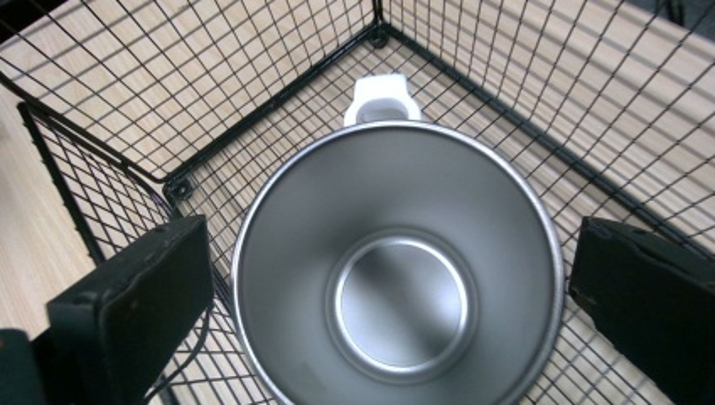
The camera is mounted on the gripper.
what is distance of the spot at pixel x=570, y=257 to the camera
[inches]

7.6

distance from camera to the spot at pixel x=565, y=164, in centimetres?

21.5

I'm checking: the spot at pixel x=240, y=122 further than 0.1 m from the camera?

Yes.

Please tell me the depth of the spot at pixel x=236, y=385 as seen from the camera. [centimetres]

19.8

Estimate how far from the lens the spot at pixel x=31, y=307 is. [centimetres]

23.4

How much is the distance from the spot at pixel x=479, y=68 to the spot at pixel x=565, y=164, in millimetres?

85

